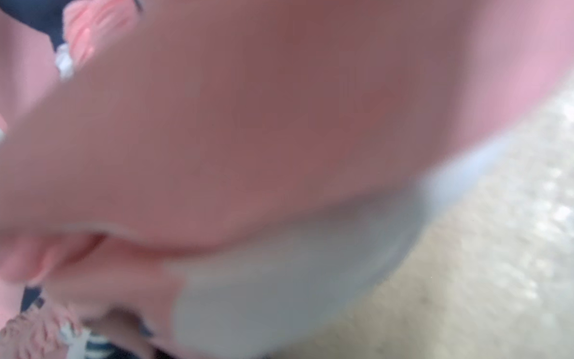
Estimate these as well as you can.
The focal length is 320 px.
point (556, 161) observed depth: 7.6 cm
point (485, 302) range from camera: 8.7 cm
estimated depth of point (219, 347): 7.5 cm
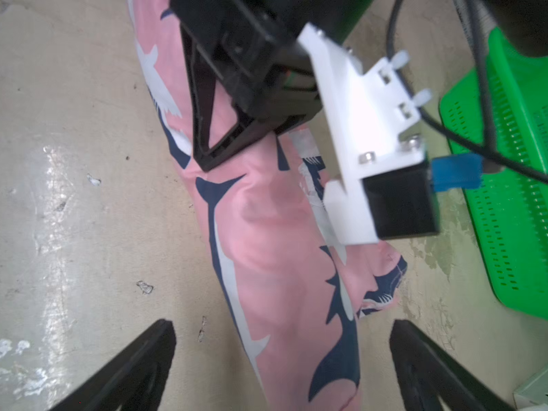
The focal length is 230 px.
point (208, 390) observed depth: 16.9 cm
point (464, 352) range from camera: 26.5 cm
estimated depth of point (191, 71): 12.2 cm
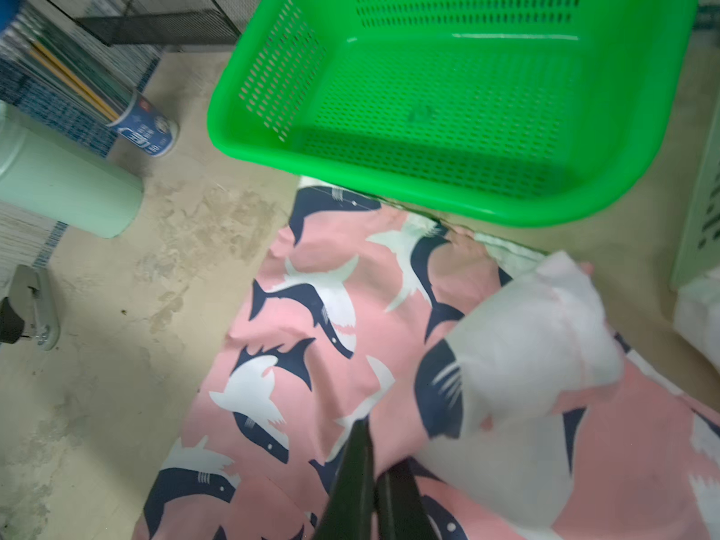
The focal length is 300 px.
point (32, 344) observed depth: 49.6 cm
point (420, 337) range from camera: 26.1 cm
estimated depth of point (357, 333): 28.7 cm
